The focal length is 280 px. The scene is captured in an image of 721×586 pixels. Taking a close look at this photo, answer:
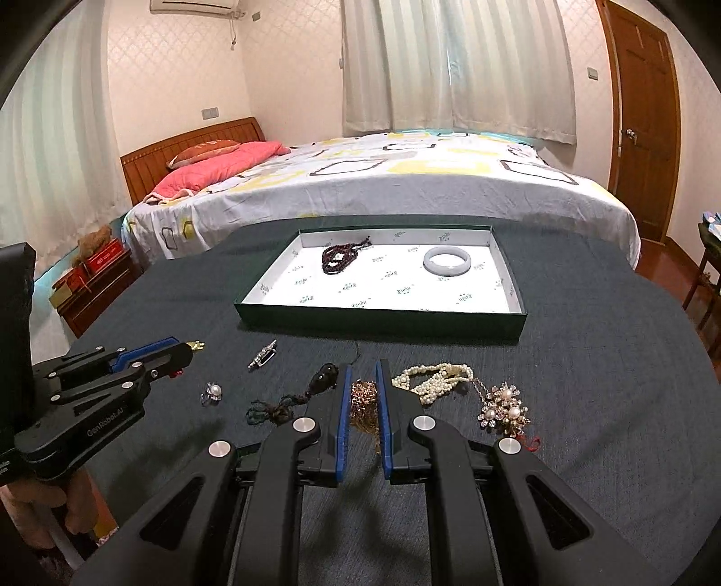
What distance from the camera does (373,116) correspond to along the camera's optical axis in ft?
5.371

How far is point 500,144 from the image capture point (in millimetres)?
1128

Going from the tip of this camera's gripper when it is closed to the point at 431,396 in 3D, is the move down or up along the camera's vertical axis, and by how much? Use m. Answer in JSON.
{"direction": "down", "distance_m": 0.041}

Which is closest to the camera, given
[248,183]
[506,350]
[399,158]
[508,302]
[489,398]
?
[489,398]

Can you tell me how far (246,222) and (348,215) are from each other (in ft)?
1.104

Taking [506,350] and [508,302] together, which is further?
[508,302]

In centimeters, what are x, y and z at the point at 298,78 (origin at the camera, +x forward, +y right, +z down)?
(159.5, -51.3, -174.9)

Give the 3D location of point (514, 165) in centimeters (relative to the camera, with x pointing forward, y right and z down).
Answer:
(63.1, 42.7, -38.8)

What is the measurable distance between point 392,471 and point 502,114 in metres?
1.967

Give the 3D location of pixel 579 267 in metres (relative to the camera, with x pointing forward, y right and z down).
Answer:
(0.346, 0.349, -0.056)

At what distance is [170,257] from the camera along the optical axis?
0.965 metres

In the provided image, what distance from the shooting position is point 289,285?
386mm

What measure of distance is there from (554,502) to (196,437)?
0.901ft

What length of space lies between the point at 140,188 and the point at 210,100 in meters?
0.960

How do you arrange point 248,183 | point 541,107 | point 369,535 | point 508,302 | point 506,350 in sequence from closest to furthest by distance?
1. point 369,535
2. point 506,350
3. point 508,302
4. point 248,183
5. point 541,107

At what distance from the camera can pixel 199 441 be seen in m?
0.200

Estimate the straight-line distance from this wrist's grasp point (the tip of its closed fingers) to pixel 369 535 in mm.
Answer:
119

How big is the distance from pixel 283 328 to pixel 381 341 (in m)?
0.119

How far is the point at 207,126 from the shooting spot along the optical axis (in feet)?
4.933

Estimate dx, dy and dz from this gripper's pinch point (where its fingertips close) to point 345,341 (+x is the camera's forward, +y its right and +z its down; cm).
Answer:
(15.8, -2.1, 0.5)

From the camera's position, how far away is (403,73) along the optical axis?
52.87 inches

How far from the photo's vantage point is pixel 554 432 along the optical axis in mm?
167

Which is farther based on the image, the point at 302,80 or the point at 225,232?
the point at 302,80

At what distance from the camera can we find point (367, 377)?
247mm

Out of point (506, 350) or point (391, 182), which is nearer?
point (506, 350)

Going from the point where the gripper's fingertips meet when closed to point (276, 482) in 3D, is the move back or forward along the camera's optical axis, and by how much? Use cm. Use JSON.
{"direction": "back", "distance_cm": 7.8}

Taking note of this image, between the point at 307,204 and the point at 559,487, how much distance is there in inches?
28.30
